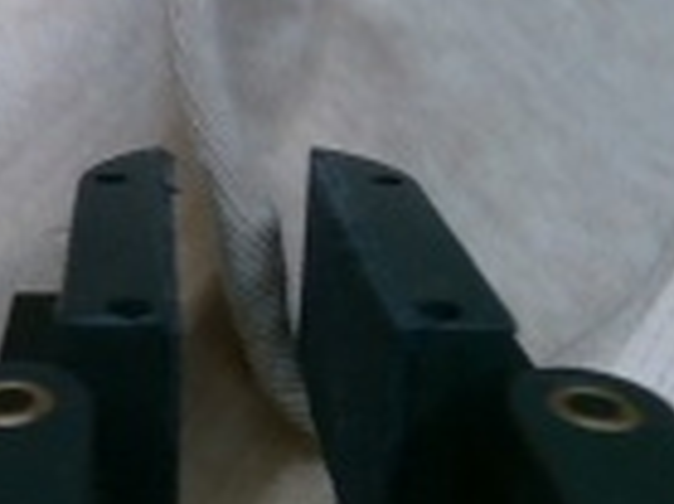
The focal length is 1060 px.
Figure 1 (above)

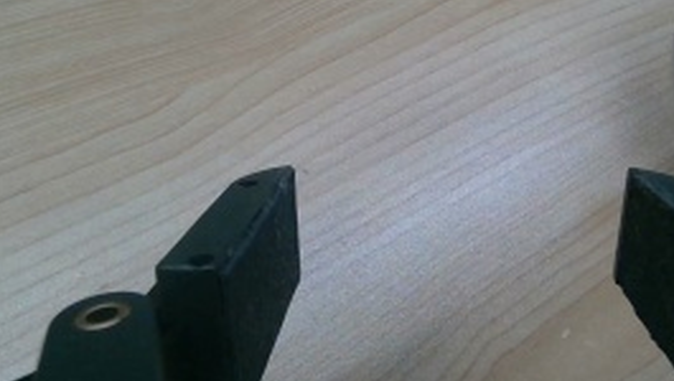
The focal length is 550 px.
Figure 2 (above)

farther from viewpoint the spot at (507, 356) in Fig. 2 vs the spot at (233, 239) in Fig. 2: The spot at (507, 356) in Fig. 2.
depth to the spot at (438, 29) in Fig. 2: 20 cm.
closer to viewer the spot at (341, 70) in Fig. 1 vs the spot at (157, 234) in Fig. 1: The spot at (157, 234) in Fig. 1.
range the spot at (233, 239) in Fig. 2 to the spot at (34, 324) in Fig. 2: 10 cm.
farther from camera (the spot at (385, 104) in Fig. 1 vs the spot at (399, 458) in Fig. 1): The spot at (385, 104) in Fig. 1.
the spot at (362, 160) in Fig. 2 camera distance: 17 cm.
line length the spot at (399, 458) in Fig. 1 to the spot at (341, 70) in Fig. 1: 6 cm.
